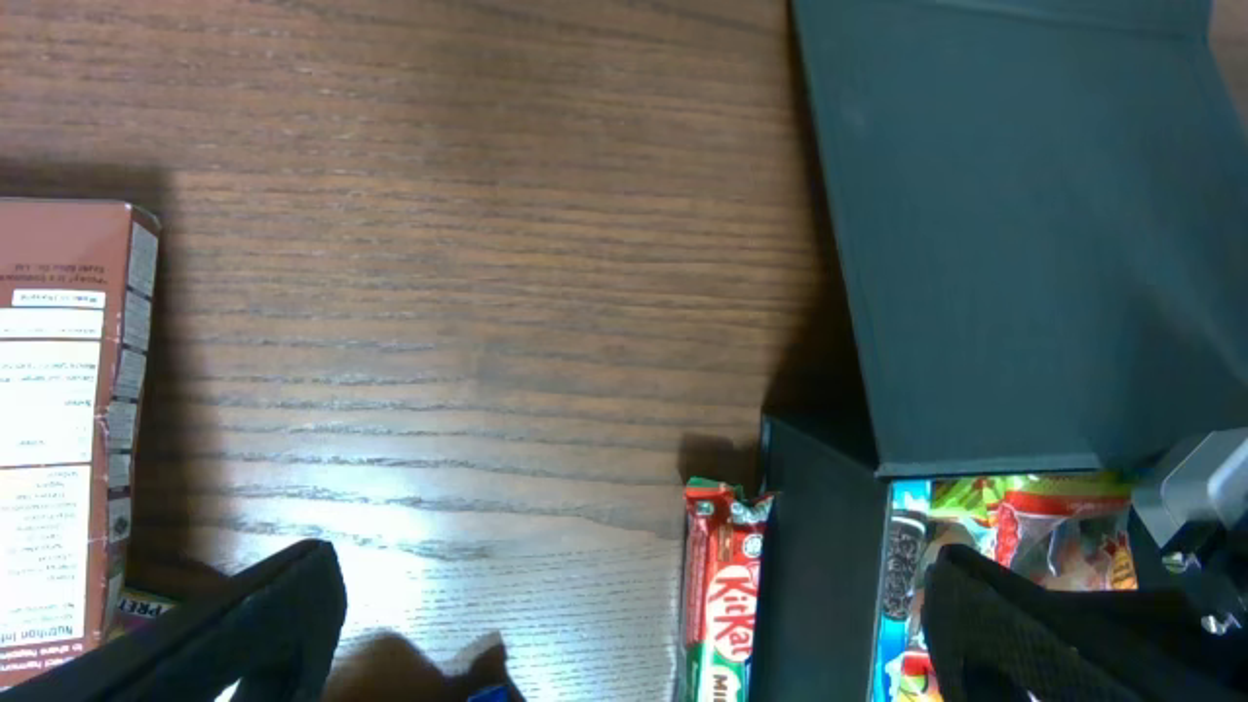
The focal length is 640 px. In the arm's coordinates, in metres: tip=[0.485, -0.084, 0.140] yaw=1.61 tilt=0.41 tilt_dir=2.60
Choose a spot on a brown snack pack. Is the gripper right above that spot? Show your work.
Brown snack pack: at (75, 244)
Spot straight below the gripper: (533, 397)
Error right in the image: about -0.130 m
Error up in the image: about 0.052 m
Image right, in the arm's axes = (cos(yaw), sin(yaw)) = (cos(1.61), sin(1.61)) = (-0.039, 0.999)
Image up, in the arm's axes = (-sin(yaw), cos(yaw)) = (-0.999, -0.039)
Move = error right * image right + error up * image up = -0.130 * (-0.039, 0.999) + 0.052 * (-0.999, -0.039) = (-0.047, -0.132) m
Goal = tip + move = (0.485, -0.084) + (-0.047, -0.132) = (0.438, -0.216) m
Length of the move = sqrt((-0.047)^2 + (-0.132)^2) = 0.140 m
Lined up (within 0.02 m)? 0.140 >= 0.02, so no
